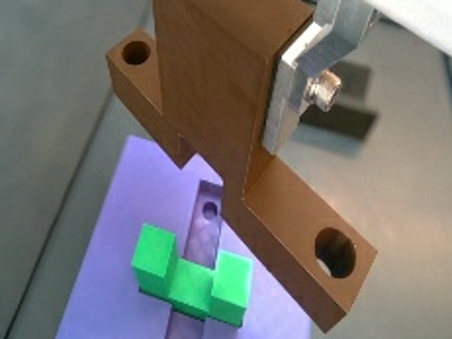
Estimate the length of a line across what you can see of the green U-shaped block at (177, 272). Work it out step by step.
True size ≈ 9.9 cm
Endpoints: (134, 257), (248, 297)
Size in pixels = √((248 − 134)² + (297 − 257)²) = 121 px
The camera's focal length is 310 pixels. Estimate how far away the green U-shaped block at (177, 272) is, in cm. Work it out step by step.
Depth = focal length × true size / size in pixels = 310 × 9.9 / 121 = 25.4 cm
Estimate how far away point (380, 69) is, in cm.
52.1
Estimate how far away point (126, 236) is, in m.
0.326
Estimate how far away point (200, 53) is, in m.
0.139
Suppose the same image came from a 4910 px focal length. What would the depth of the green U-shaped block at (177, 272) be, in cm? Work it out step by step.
Depth = focal length × true size / size in pixels = 4910 × 9.9 / 121 = 401.7 cm
